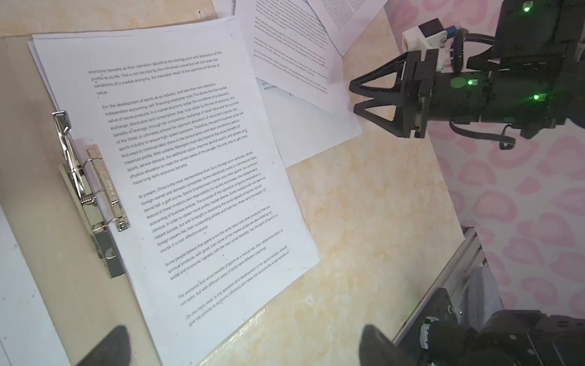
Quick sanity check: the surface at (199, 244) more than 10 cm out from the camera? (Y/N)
Y.

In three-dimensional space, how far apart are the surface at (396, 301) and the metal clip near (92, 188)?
Around 45.6 cm.

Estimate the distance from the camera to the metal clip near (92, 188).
Around 20.7 cm.

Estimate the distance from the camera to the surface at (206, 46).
Around 31.5 cm.

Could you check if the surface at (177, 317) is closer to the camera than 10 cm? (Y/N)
N.

